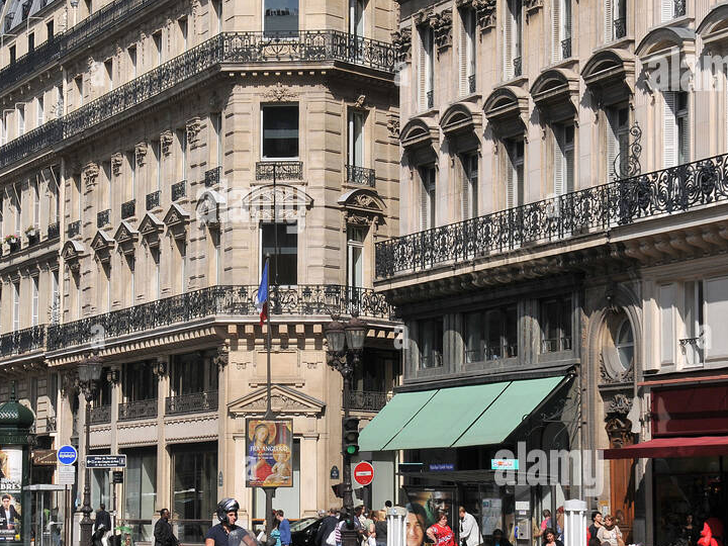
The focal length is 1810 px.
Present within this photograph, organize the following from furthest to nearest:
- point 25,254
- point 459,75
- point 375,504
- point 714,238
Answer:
point 25,254, point 375,504, point 459,75, point 714,238

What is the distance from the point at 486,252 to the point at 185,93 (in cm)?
1710

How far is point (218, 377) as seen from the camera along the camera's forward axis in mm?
50253

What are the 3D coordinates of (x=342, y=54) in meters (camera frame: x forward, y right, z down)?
(51.16, -0.62, -6.20)

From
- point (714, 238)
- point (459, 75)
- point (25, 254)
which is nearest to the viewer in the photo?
point (714, 238)

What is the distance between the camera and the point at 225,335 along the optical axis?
50.0 m

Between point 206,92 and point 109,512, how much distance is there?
12934 mm

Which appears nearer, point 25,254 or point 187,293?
point 187,293

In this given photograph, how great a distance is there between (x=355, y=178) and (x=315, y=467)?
330 inches

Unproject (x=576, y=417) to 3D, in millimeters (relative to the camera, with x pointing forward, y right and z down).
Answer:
(35863, 4174, 2831)

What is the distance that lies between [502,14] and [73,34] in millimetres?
26722

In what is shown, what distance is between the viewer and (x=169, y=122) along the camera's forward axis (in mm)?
54754

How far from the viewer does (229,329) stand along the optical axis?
49.9 metres

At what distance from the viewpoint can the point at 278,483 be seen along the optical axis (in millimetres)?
42355

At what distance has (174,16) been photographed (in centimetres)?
5517

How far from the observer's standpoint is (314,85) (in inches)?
2004

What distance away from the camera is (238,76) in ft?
166

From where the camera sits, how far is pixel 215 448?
50674mm

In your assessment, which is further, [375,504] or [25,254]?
[25,254]

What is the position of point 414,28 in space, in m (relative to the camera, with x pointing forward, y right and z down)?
(42.57, 1.17, -5.74)

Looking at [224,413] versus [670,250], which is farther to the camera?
[224,413]

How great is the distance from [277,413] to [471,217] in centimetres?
1172

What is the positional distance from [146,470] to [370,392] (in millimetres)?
8058
